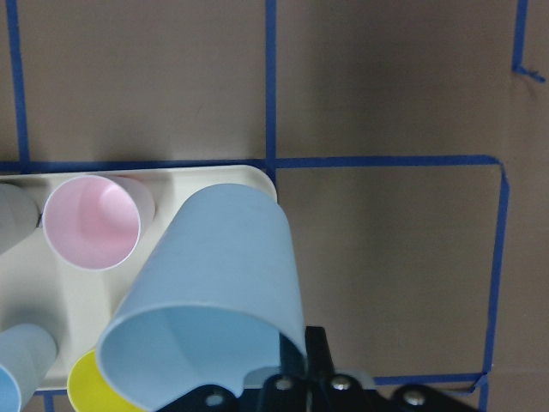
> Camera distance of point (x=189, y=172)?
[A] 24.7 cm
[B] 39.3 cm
[B]
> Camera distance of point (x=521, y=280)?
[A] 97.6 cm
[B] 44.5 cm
[B]
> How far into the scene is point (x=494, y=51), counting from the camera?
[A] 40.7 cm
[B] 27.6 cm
[A]
